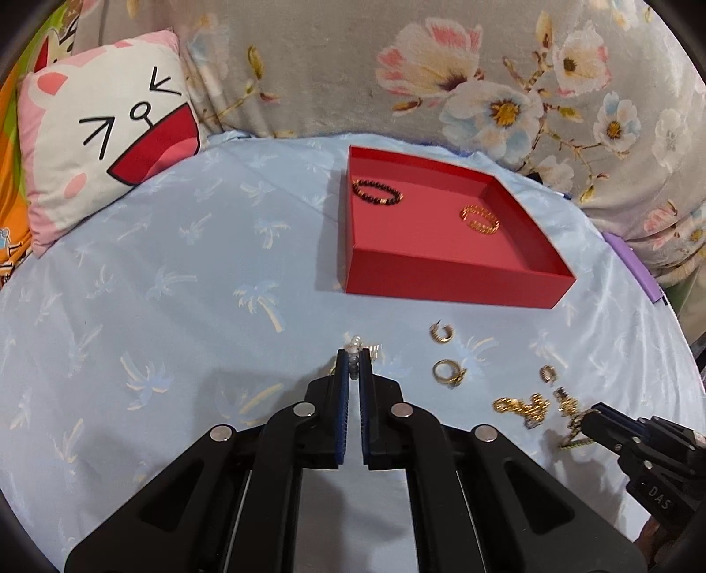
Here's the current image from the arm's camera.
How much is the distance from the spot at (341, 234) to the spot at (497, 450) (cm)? 25 cm
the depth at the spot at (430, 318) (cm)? 22 cm
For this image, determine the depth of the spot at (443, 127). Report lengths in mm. 449 mm
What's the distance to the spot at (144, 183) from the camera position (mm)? 305 mm
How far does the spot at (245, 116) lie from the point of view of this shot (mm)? 427 mm
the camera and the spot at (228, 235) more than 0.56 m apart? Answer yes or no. No
